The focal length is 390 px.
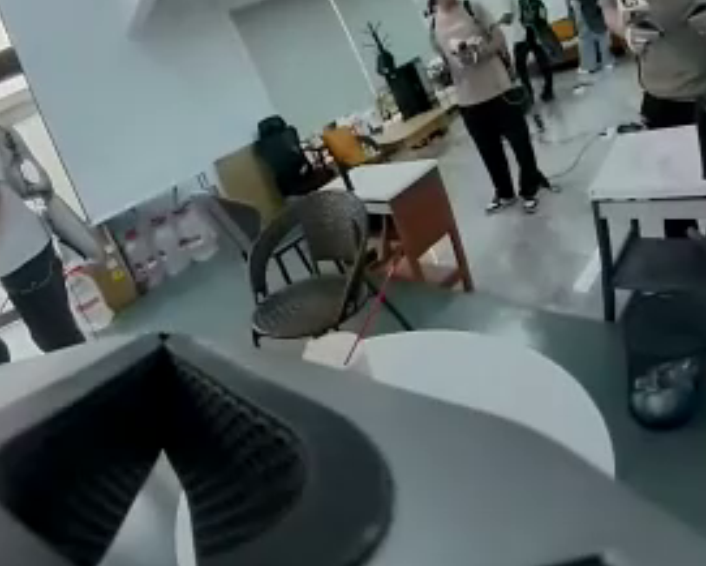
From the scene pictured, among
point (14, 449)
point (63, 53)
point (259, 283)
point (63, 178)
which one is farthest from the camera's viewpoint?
point (63, 178)

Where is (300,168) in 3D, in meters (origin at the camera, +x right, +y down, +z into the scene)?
(-0.538, -1.270, 4.412)

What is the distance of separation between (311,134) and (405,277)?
308.8 cm

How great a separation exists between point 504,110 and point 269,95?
2.732 m

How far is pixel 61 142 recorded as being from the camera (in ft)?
9.663

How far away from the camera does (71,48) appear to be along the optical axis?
107.23 inches

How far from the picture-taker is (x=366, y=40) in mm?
4758

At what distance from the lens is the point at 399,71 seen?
15.729 ft

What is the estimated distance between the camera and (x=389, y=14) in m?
4.878

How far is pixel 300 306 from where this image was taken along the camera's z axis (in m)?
1.544

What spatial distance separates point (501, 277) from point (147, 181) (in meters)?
3.254

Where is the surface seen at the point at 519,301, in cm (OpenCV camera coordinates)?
(84.8, 11.8, 221.1)

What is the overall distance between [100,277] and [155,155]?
148.3cm

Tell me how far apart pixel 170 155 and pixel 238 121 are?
2.950 ft

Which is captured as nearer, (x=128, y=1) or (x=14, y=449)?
(x=14, y=449)

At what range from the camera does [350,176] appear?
2.279 m

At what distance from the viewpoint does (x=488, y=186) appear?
346.6 centimetres

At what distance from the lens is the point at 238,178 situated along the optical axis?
4091 mm

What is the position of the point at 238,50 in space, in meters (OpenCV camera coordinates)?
(-1.144, -2.600, 3.855)

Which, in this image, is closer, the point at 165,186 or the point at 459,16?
the point at 459,16

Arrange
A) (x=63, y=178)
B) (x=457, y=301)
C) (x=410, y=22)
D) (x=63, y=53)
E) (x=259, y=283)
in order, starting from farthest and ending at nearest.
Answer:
(x=410, y=22) → (x=63, y=178) → (x=63, y=53) → (x=457, y=301) → (x=259, y=283)

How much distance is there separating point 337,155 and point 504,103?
1816 mm
